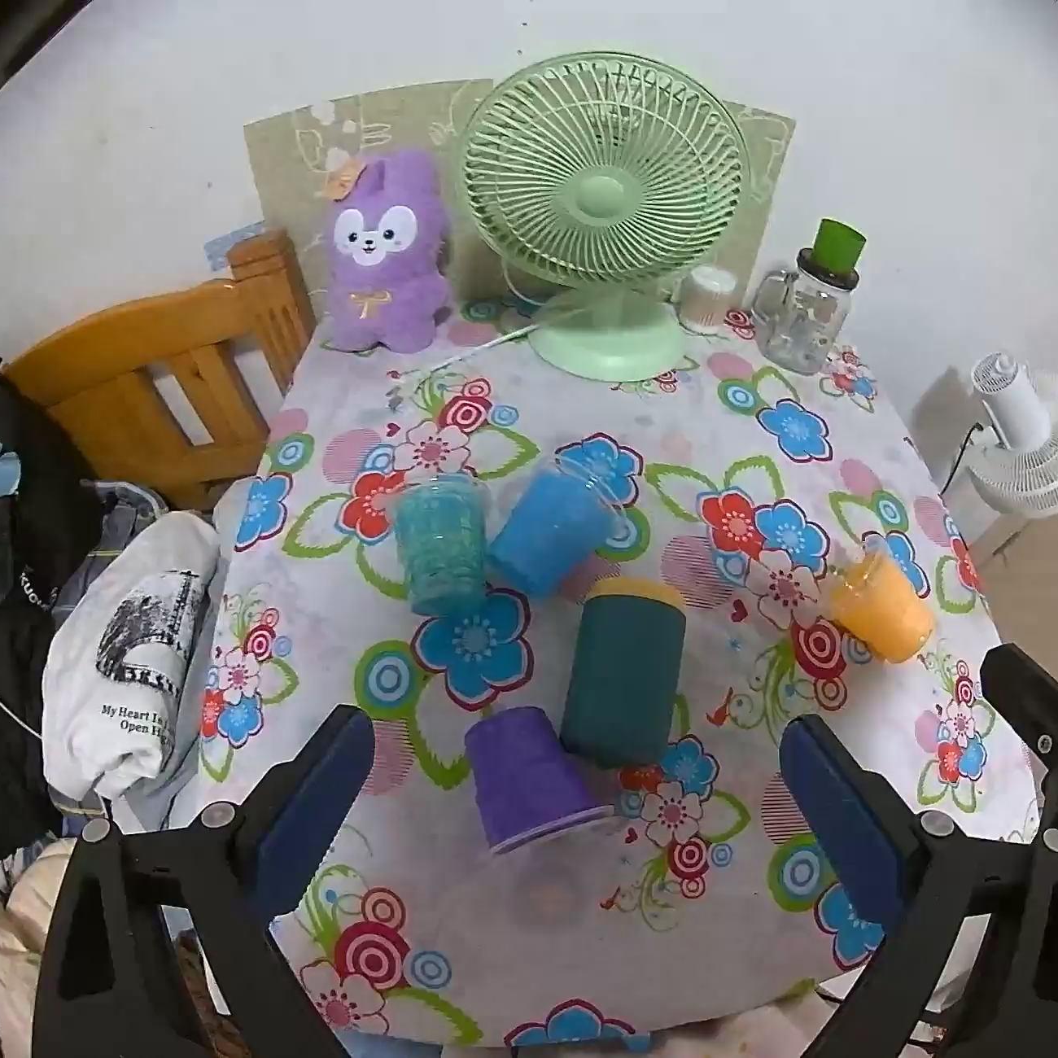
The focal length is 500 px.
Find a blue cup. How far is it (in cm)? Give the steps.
Pixel: (556, 531)
Edge pixels: (518, 499), (578, 563)
Span in the image = sqrt((578 - 518)^2 + (563 - 499)^2) = 88 px
Real span ≈ 5.9 cm
Distance = focal length * real span / span in the image = 500 * 5.9 / 88 = 33.5 cm
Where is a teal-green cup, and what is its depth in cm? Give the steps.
Pixel: (439, 541)
Edge pixels: (397, 551), (486, 539)
Span in the image = sqrt((486 - 397)^2 + (551 - 539)^2) = 90 px
Real span ≈ 6.0 cm
Distance = focal length * real span / span in the image = 500 * 6.0 / 90 = 33.3 cm
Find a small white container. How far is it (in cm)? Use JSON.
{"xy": [703, 296], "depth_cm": 49.7}
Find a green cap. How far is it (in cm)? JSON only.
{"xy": [837, 247], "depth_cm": 38.2}
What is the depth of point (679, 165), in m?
0.249
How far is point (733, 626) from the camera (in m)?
0.357
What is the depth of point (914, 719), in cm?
32.4
